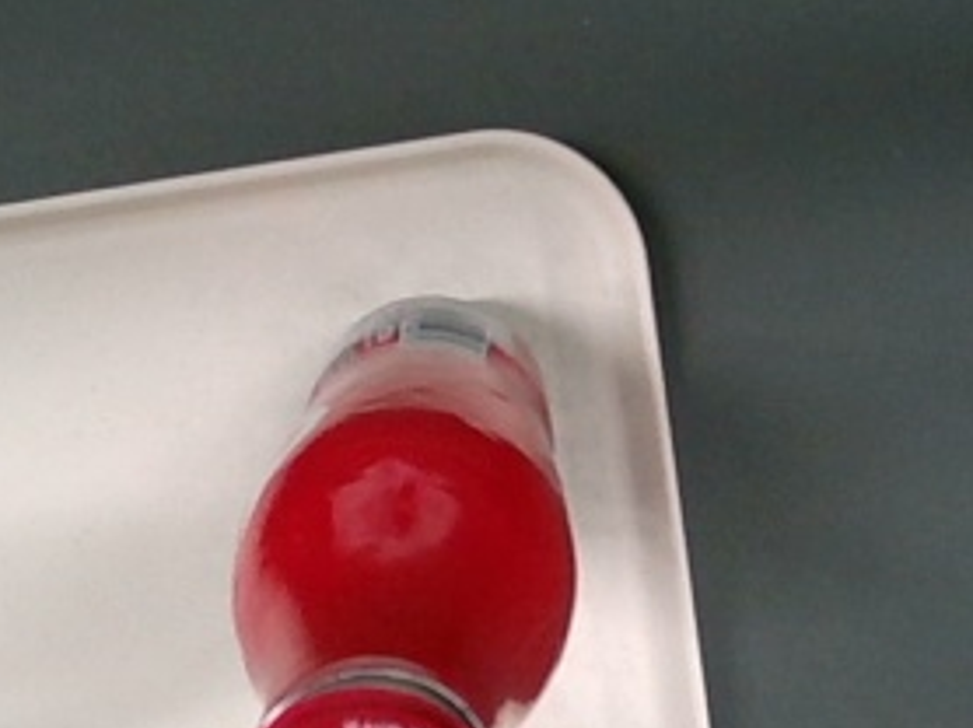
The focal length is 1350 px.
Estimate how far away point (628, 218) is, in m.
0.306
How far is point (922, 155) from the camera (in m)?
0.307
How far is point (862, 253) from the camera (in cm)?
31.0
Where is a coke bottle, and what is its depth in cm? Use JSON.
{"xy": [407, 547], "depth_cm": 17.3}
